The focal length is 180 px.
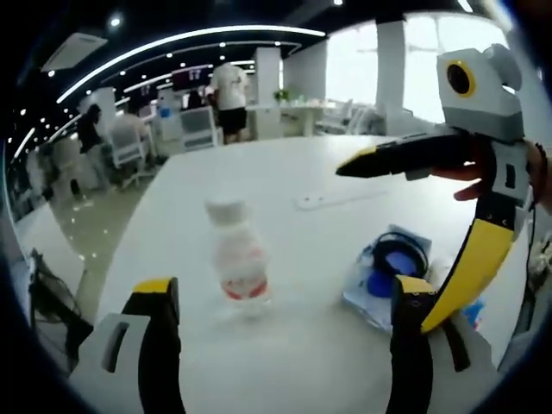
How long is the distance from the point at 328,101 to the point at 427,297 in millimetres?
3819

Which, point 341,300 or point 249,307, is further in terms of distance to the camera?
point 341,300

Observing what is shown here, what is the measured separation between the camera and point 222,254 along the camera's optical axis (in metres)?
0.14

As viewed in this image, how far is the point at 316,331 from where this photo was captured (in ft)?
0.61

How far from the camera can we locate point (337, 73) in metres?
3.21

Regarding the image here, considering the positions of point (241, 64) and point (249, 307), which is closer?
point (249, 307)

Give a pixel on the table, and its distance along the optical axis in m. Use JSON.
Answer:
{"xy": [284, 172], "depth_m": 0.561}

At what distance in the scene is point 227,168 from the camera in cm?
60.5

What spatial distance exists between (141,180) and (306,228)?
2.86 metres

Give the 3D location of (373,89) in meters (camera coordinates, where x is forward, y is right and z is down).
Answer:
(2.542, 1.643, -2.054)

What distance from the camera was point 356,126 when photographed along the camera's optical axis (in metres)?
2.04

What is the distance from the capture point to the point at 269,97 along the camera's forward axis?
461.6cm

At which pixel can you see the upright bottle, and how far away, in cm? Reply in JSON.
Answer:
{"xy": [236, 259], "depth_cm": 14.1}

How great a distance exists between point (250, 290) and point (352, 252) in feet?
0.67

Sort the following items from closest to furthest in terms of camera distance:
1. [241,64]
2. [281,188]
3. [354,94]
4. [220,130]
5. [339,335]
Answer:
[339,335]
[281,188]
[220,130]
[354,94]
[241,64]

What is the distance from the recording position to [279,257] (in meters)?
0.29

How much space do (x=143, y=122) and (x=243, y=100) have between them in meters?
1.60

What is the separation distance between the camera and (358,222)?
14.30 inches

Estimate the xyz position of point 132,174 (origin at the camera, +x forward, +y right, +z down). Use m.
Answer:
(2.000, -2.220, -0.418)
